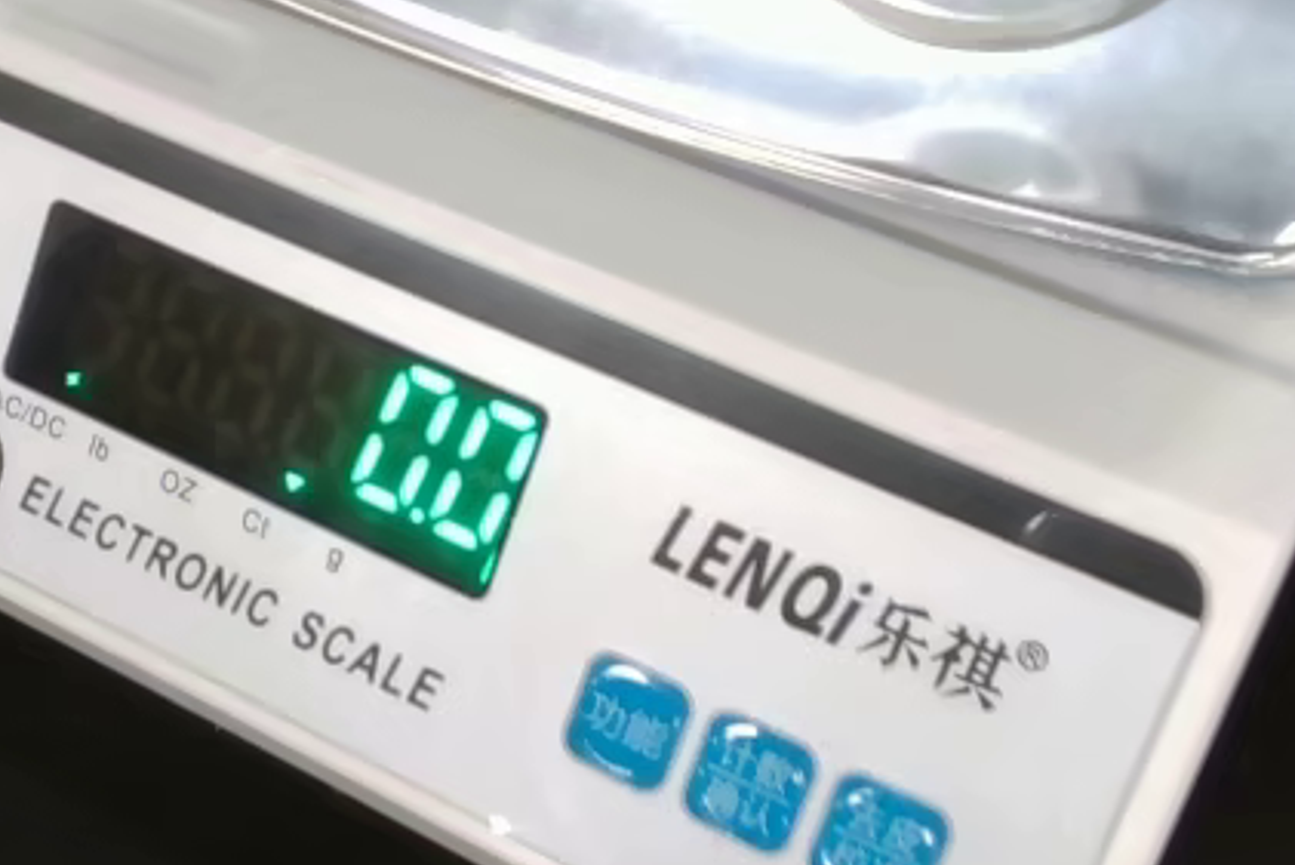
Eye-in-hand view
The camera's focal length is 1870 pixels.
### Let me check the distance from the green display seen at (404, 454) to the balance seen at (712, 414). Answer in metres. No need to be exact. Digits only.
0.04

